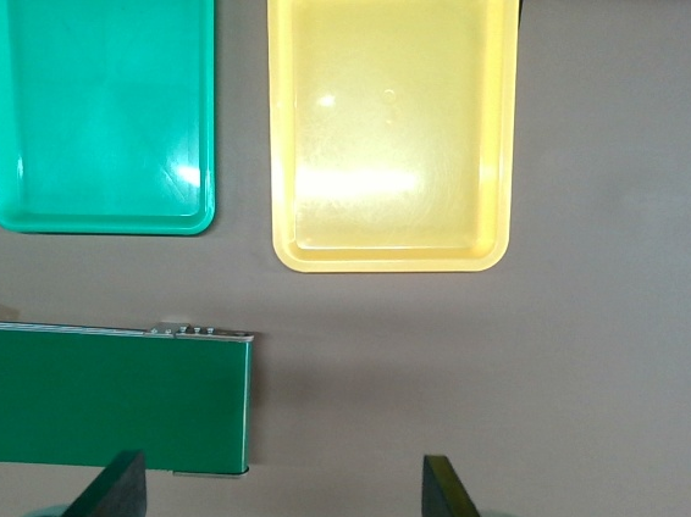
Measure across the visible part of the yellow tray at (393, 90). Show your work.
Actual size ~ 26.5 cm
Edge pixels: (271, 135), (512, 135)
Apparent size = 512 - 271 = 241 px
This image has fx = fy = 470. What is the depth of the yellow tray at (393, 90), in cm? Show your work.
Distance = focal length * actual size / apparent size = 470 * 26.5 / 241 = 51.7 cm
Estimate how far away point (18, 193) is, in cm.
54.3
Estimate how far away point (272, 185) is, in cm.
52.5
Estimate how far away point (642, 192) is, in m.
0.545
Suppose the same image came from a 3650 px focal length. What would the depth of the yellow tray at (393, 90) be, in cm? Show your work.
Distance = focal length * actual size / apparent size = 3650 * 26.5 / 241 = 401.3 cm
